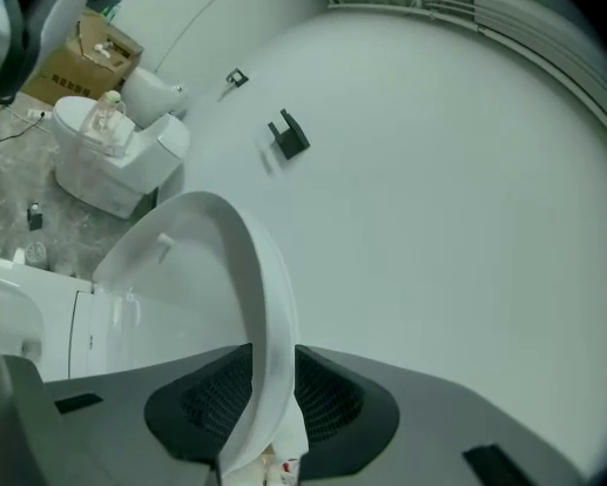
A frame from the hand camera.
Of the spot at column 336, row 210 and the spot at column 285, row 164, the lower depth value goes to the spot at column 336, row 210.
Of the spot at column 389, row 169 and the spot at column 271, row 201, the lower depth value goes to the spot at column 389, row 169.
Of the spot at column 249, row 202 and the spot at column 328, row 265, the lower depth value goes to the spot at column 328, row 265.
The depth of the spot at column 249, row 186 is 652 millimetres.
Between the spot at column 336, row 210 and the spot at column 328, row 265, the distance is 155 millimetres.
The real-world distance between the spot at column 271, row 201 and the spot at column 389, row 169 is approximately 369 millimetres.
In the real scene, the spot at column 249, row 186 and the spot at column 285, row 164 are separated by 160 millimetres, point to point.
